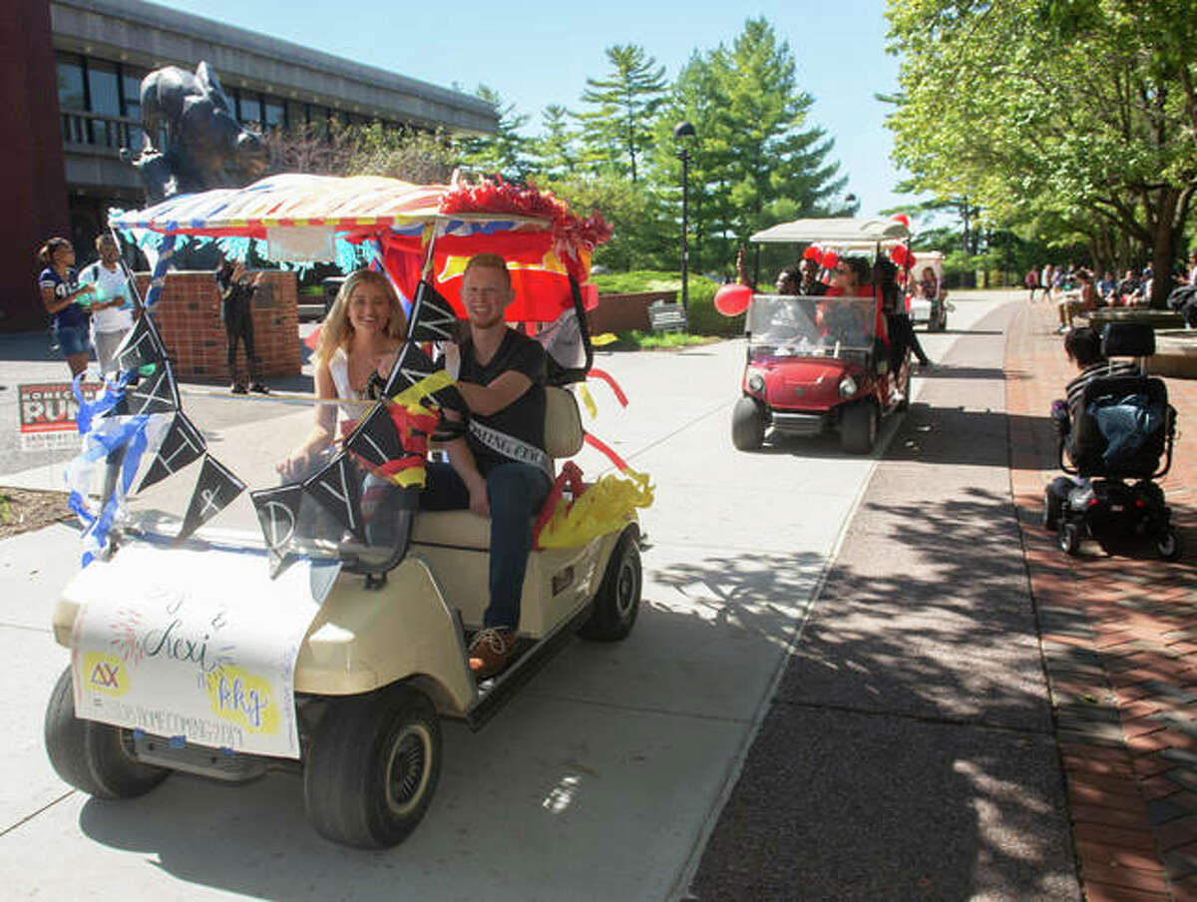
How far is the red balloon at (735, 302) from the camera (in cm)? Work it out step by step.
Endpoints: (713, 300), (751, 300)
Physical size ≈ 34.2 cm
Size in the image = 751 - 713 = 38 px
Focal length ≈ 1010 px
Distance = focal length × physical size / size in the image = 1010 × 34.2 / 38 = 909.0 cm
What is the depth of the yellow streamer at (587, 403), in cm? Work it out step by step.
Endpoints: (579, 383), (596, 418)
Physical size ≈ 18.1 cm
Size in the image = √((596 - 579)² + (418 - 383)²) = 39 px
Distance = focal length × physical size / size in the image = 1010 × 18.1 / 39 = 468.7 cm
